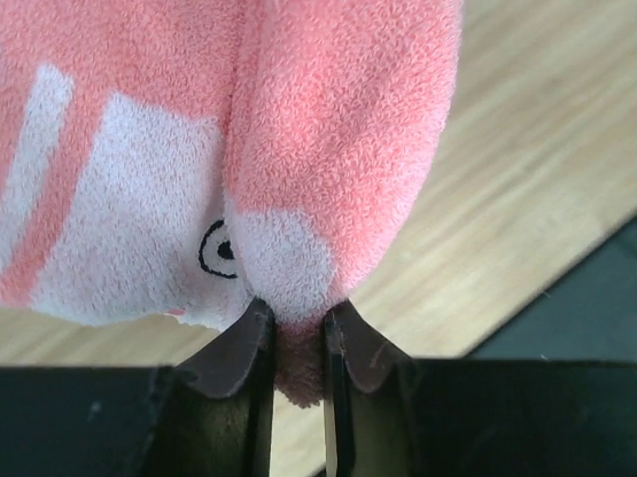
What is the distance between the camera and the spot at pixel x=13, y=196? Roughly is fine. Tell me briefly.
Estimated at 12 centimeters.
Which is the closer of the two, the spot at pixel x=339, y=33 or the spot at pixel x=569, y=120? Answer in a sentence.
I'd say the spot at pixel x=339, y=33.
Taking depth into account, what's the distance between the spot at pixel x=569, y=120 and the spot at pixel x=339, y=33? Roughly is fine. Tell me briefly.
About 14 centimeters, straight-line.
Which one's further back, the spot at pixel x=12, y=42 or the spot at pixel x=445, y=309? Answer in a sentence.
The more distant is the spot at pixel x=445, y=309.
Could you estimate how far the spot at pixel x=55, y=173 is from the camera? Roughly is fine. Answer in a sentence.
The camera is 12 centimeters from the spot at pixel x=55, y=173.
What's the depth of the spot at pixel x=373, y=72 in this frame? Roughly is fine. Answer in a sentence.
It's roughly 11 centimeters from the lens.
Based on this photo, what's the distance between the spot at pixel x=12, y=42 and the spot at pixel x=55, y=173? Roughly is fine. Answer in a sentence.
That's roughly 3 centimeters.
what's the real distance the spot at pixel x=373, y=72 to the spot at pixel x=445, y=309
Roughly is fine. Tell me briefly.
Roughly 13 centimeters in a straight line.
